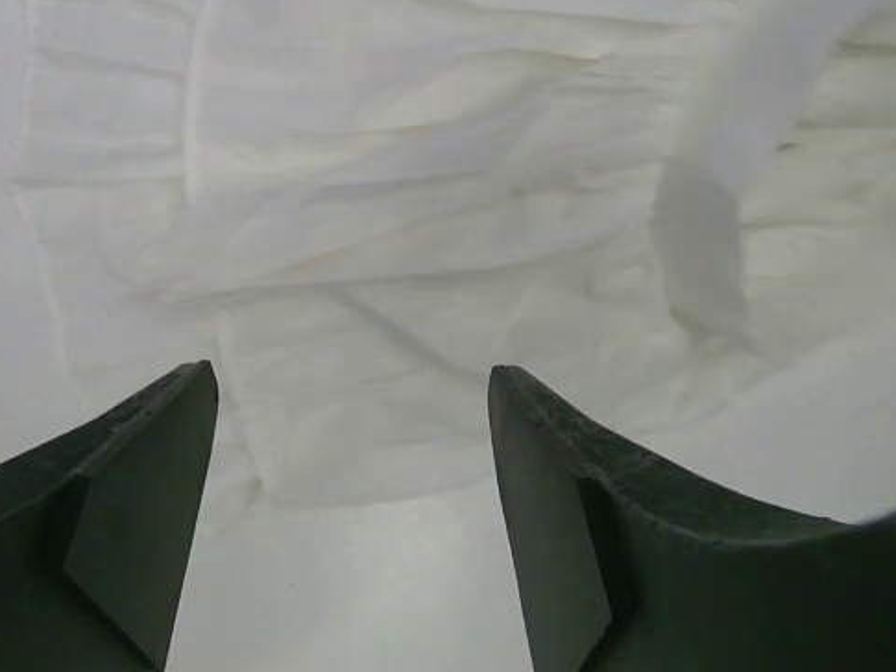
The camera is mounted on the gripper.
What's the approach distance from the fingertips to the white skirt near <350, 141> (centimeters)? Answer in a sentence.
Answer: Ignoring sideways offset, the white skirt near <350, 141> is ahead of the fingertips along the tool axis by 16cm.
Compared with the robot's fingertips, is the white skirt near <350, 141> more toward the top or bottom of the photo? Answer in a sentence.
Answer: The white skirt near <350, 141> is closer to the top edge than the robot's fingertips.
